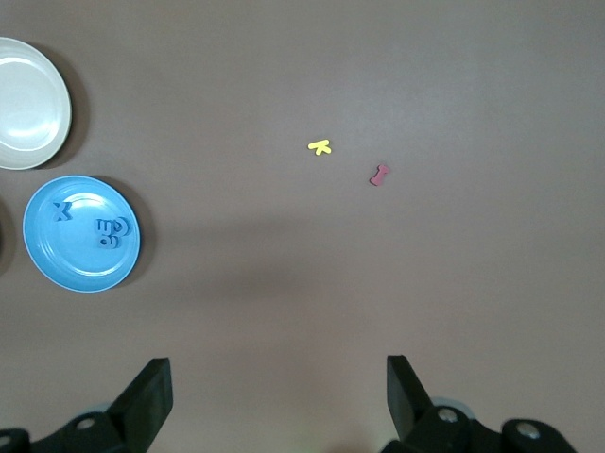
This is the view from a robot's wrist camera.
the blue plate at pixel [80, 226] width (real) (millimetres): 200
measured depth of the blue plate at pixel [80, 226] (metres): 0.620
